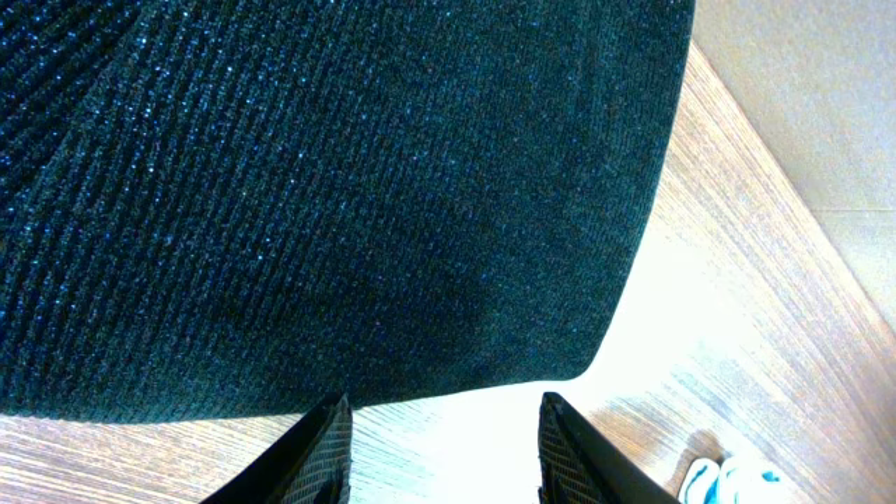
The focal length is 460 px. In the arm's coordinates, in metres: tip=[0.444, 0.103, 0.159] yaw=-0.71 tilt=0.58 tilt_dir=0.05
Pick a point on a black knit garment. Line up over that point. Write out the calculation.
Black knit garment: pixel (328, 186)
Spot straight below the gripper: (387, 363)
Error right in the image: about -0.019 m
Error up in the image: about 0.048 m
Image right, in the arm's axes = (cos(yaw), sin(yaw)) = (cos(-0.71), sin(-0.71)) = (0.758, -0.652)
Image up, in the arm's axes = (-sin(yaw), cos(yaw)) = (0.652, 0.758)
Move = error right * image right + error up * image up = -0.019 * (0.758, -0.652) + 0.048 * (0.652, 0.758) = (0.017, 0.049) m
Goal = tip + move = (0.444, 0.103) + (0.017, 0.049) = (0.461, 0.152) m
Length of the move = sqrt(0.017^2 + 0.049^2) = 0.052 m
Lined up before moving (within 0.02 m)? 0.052 >= 0.02, so no
